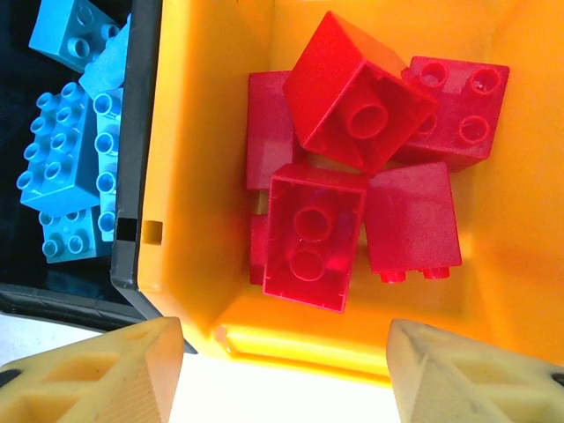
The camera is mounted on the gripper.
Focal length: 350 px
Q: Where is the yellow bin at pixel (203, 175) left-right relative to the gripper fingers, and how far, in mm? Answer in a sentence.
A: Relative to the jaws, the side-to-side position of the yellow bin at pixel (203, 175) is 26 mm left.
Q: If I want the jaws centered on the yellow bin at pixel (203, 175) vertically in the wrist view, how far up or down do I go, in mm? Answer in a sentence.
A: Seen from the wrist camera, the yellow bin at pixel (203, 175) sits off the gripper axis vertically, at 33 mm up.
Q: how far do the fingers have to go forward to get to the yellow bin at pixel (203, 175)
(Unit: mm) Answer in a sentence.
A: Ignoring sideways offset, the yellow bin at pixel (203, 175) is ahead of the fingertips along the approach axis by 35 mm.
